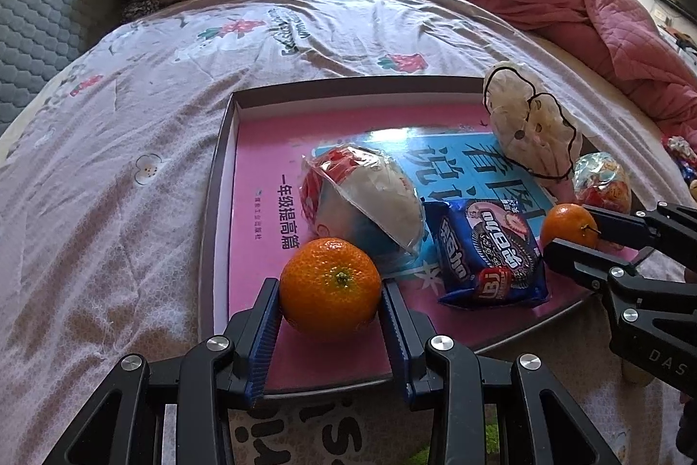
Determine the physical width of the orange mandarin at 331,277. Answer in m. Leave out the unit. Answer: 0.037
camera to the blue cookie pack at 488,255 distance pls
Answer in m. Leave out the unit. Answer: 0.120
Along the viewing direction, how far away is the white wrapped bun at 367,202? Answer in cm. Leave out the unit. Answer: 12.2
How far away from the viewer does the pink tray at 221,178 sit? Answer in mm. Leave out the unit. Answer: 171
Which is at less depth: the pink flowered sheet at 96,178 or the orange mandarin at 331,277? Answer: orange mandarin
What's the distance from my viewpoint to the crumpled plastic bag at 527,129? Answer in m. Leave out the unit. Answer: 0.192
